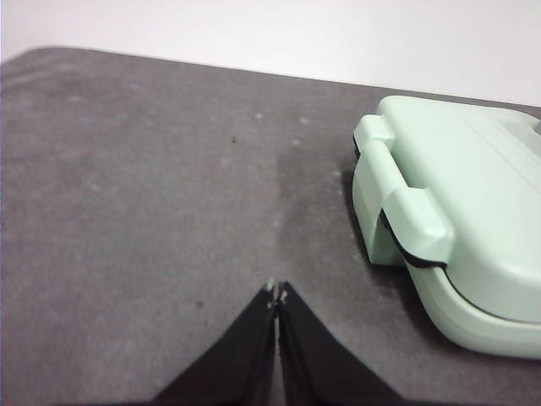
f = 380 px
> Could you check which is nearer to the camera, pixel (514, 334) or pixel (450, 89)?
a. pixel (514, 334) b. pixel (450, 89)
a
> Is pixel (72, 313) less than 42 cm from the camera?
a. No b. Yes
b
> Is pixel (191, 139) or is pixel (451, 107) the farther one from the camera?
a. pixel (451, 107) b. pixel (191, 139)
b
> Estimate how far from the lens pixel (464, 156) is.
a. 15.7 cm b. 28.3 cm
b
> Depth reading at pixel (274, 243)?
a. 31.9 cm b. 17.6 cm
a
